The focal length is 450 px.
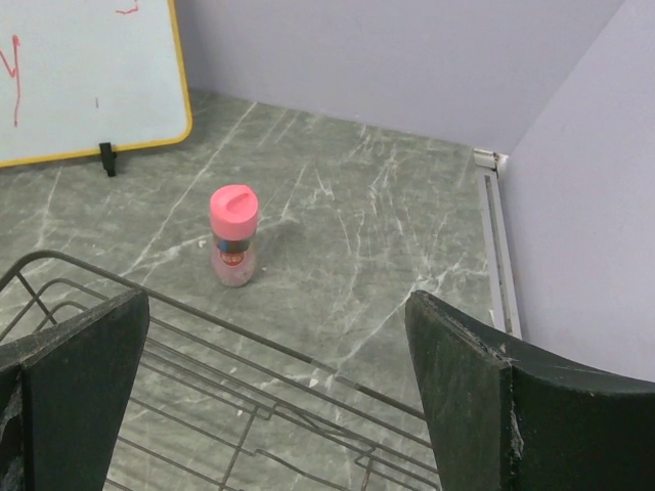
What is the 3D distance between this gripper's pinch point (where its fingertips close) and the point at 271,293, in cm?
33.2

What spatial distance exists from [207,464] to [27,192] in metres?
0.363

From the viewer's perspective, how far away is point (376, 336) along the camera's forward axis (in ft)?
1.551

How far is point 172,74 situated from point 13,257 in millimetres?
267

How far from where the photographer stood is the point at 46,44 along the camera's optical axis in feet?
1.466

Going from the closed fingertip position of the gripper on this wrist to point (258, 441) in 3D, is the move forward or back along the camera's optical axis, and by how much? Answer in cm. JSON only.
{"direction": "forward", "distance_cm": 24.5}

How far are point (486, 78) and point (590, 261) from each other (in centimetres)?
26.6

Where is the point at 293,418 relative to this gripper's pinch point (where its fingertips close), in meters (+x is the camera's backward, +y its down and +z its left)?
(-0.260, 0.142, 0.015)

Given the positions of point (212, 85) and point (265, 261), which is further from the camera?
point (212, 85)

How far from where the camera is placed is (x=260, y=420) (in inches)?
15.88

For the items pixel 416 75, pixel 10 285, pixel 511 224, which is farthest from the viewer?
pixel 511 224

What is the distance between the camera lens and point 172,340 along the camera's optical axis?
1.398ft

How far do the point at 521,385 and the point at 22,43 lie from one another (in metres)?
0.558

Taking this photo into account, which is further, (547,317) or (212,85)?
(212,85)

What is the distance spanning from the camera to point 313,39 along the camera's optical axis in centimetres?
55.7

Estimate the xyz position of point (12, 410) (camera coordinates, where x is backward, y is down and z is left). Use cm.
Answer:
(-7.4, 2.9, 5.6)

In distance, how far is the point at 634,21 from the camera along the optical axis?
0.469m

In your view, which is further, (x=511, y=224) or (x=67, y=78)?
(x=511, y=224)

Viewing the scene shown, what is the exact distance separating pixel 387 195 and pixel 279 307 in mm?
216

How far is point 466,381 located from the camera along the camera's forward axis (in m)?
0.099

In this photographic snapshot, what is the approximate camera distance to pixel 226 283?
18.07 inches

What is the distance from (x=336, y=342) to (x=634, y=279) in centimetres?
27.3

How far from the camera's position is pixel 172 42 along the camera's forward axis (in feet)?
1.619

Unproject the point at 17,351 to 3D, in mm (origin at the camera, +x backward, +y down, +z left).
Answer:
(-86, 22, 64)

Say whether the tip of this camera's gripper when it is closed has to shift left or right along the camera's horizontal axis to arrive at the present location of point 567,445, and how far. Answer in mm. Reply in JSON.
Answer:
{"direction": "right", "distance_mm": 51}

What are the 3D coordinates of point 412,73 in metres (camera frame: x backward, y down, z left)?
(-0.585, -0.224, -0.110)

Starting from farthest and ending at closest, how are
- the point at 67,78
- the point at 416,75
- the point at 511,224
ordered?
the point at 511,224, the point at 416,75, the point at 67,78
